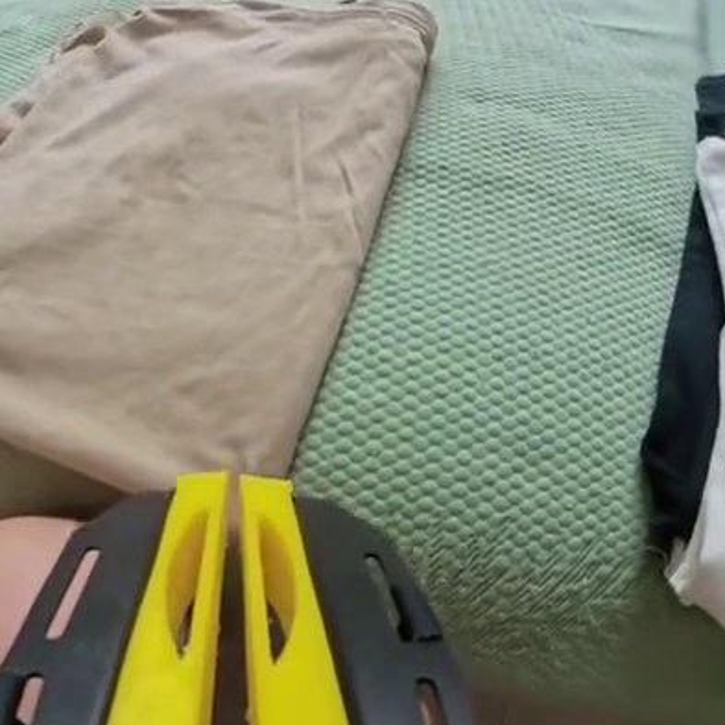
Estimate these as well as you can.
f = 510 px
Which is closer to where the photo was taken from, pixel x=183, y=194 or pixel x=460, y=406?
=> pixel x=460, y=406
how far away is pixel x=142, y=137 from the camera in this shot
Give it in mm. Just the number.
=> 306
how far away is pixel x=519, y=419 from the camera in this shot
Give it in mm. Just the number.
=> 236
Okay, pixel x=443, y=89 versus pixel x=696, y=425: which one's closer to the camera?
=> pixel x=696, y=425
Compute the depth of pixel x=380, y=412 in camera coordinates. Give it in mm. Just the number.
=> 230
